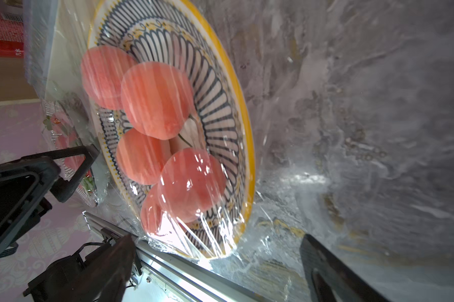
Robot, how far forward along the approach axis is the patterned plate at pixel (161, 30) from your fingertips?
88 millimetres.
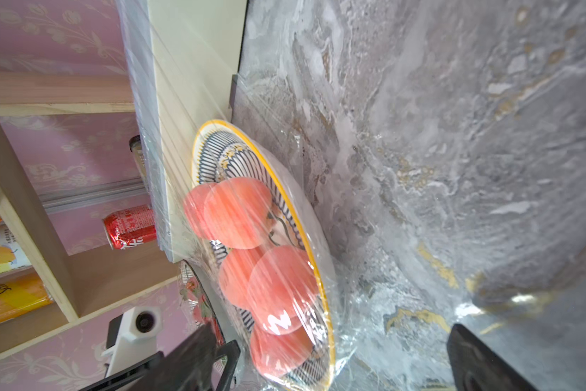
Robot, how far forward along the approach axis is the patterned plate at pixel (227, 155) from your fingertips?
129 millimetres.
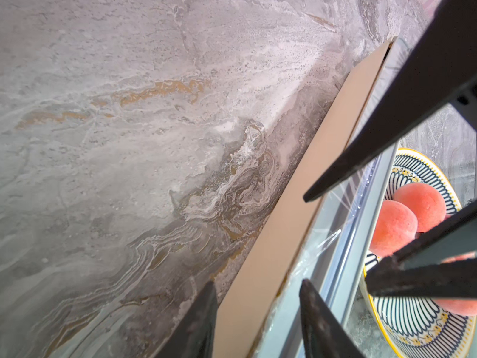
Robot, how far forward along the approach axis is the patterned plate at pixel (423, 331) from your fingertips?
58 millimetres.
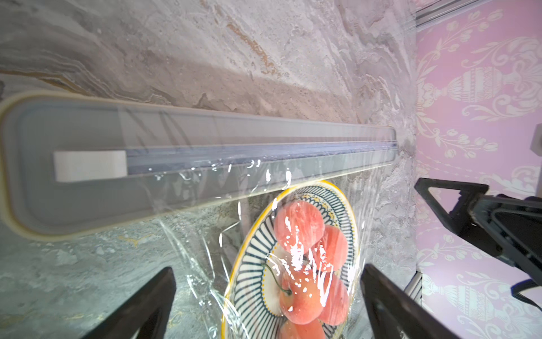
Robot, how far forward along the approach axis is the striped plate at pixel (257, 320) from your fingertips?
43 millimetres.
